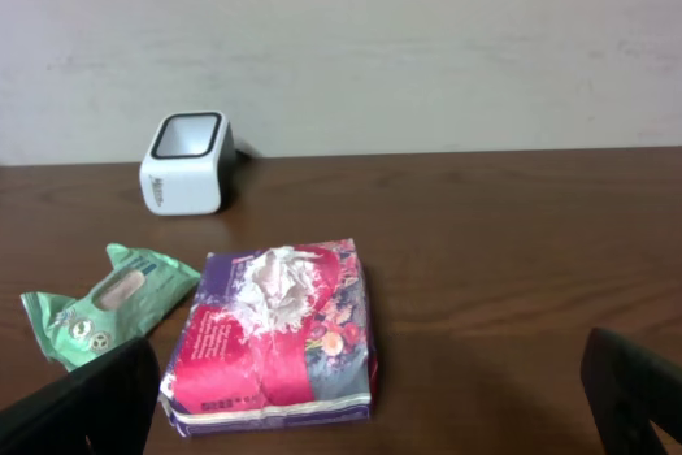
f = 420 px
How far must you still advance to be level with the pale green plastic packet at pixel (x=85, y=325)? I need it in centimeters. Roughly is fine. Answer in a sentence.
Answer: Looking down the gripper's axis, the fingertips are behind the pale green plastic packet at pixel (x=85, y=325) by 16 cm.
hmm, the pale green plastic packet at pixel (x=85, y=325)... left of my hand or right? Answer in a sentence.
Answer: Relative to the end effector, the pale green plastic packet at pixel (x=85, y=325) falls on the left.
